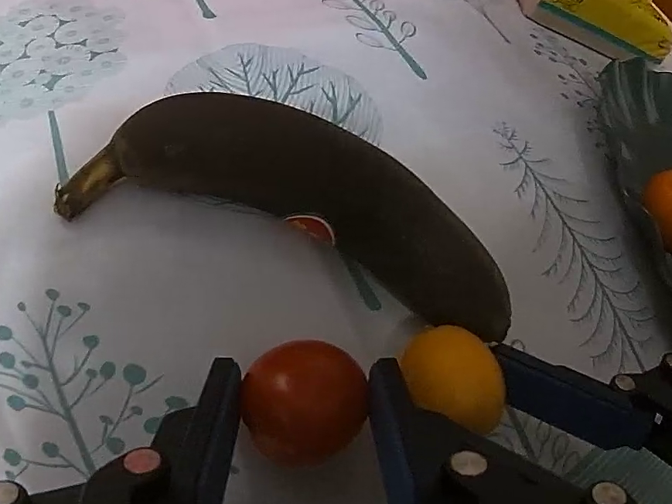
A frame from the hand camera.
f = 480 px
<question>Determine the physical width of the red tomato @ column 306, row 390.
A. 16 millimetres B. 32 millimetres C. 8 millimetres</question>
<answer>B</answer>
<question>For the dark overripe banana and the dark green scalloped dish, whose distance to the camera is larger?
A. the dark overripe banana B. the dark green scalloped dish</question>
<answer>B</answer>
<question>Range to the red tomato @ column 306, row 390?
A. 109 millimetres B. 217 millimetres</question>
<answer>A</answer>
